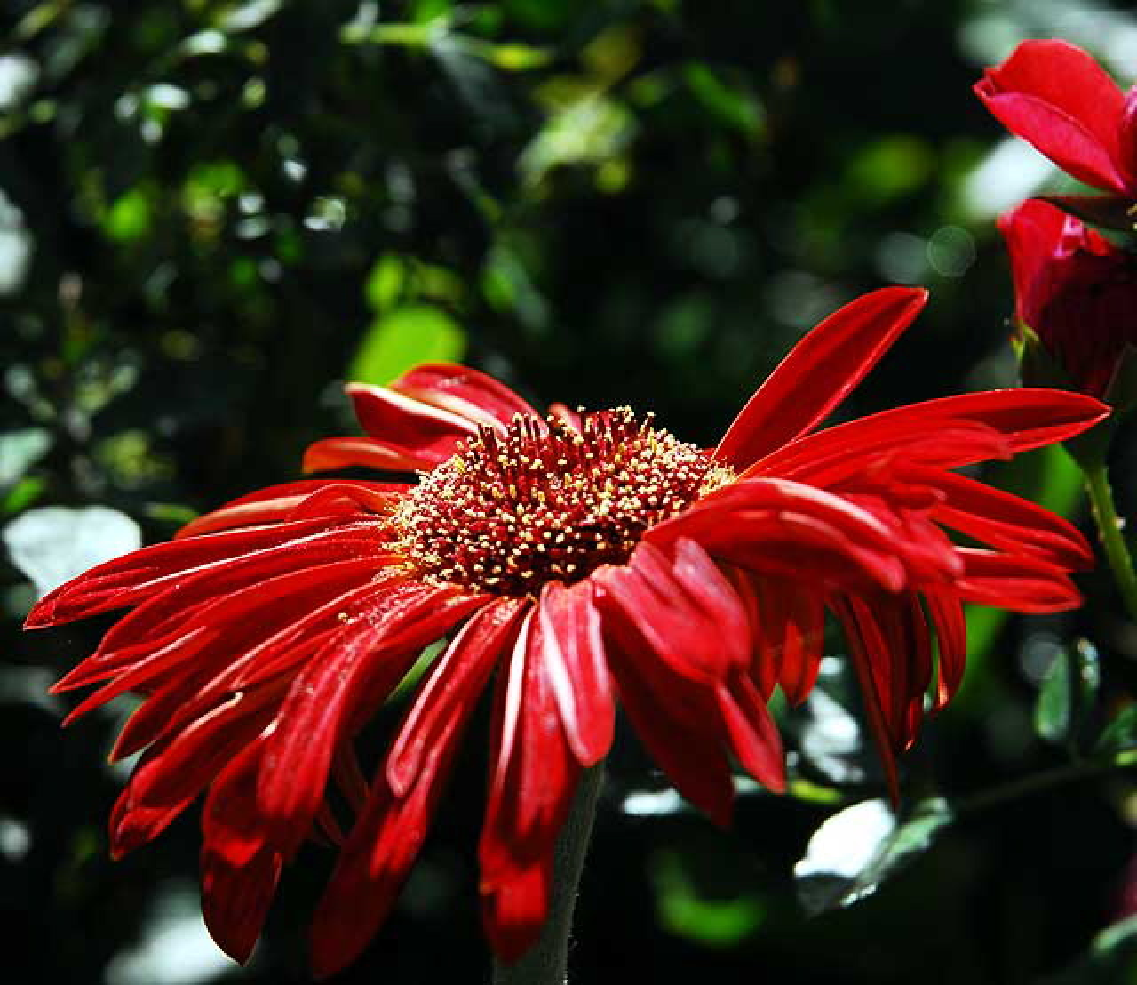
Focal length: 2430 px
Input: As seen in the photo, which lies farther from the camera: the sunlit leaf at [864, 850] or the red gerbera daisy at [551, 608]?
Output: sunlit leaf
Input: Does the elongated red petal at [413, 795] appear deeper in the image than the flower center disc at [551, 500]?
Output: no
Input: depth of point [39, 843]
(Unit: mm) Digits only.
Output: 281
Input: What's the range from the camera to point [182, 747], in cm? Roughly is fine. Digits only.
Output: 21
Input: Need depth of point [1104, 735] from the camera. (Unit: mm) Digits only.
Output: 255
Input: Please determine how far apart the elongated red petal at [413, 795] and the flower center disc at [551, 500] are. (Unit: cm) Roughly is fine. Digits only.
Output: 5
